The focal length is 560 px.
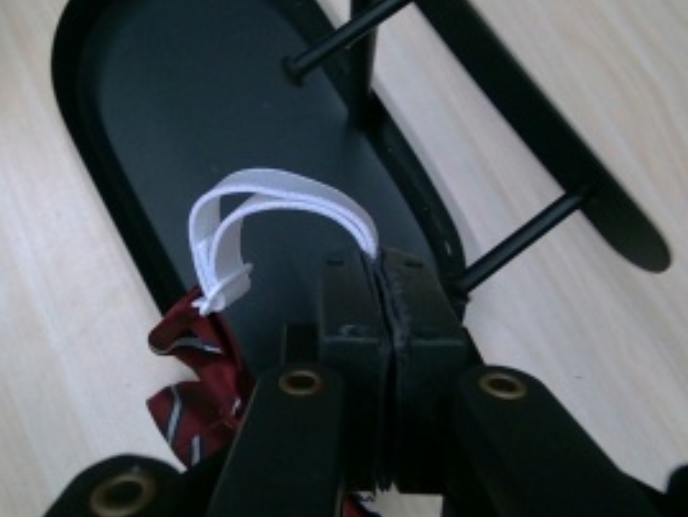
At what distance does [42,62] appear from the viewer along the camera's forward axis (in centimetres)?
33.1

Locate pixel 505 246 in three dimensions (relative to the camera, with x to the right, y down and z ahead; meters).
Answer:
(0.039, -0.003, 0.137)

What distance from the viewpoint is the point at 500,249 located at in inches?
5.42

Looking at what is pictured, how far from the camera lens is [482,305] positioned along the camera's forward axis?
31.4 cm

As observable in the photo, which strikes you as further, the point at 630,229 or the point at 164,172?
the point at 164,172

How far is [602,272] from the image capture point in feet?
1.044

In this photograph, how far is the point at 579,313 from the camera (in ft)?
1.032

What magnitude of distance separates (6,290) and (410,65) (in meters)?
0.271

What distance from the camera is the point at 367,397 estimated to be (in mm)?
78

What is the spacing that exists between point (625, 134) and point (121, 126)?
11.67 inches

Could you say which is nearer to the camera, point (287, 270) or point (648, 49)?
point (287, 270)

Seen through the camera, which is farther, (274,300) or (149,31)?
(149,31)

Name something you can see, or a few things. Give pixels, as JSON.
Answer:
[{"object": "bow tie", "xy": [200, 387]}]

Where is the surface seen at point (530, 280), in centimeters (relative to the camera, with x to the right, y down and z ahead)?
(10.4, 1.2, 31.7)

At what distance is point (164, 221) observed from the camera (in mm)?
315

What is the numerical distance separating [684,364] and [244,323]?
241 mm

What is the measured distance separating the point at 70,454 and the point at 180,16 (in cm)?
26.3

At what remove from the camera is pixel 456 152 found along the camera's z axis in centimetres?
32.7
